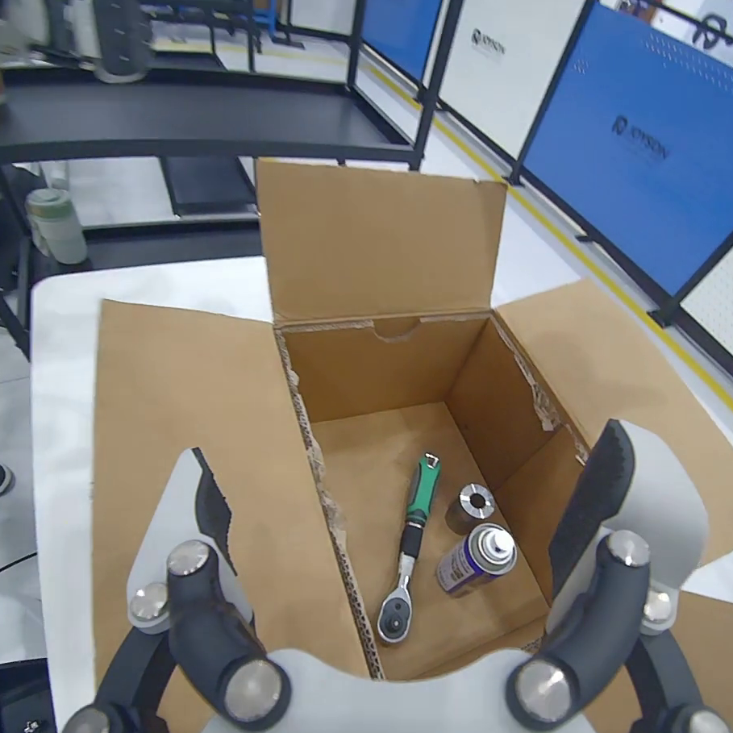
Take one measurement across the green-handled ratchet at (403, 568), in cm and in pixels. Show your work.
True span ~ 18.8 cm
Edge pixels: (389, 643), (427, 453)
Span in the image = sqrt((427 - 389)**2 + (643 - 453)**2) = 194 px
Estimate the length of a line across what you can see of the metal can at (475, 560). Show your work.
True span ~ 3.9 cm
Edge pixels: (459, 543), (493, 579)
Span in the image = sqrt((493 - 459)**2 + (579 - 543)**2) = 50 px
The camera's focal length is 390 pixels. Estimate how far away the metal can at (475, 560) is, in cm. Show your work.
Distance = focal length * true span / span in the image = 390 * 3.9 / 50 = 30.4 cm
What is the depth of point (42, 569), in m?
0.321
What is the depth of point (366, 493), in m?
0.428
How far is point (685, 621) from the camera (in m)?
0.217
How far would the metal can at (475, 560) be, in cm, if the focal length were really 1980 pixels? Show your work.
Distance = focal length * true span / span in the image = 1980 * 3.9 / 50 = 154.4 cm
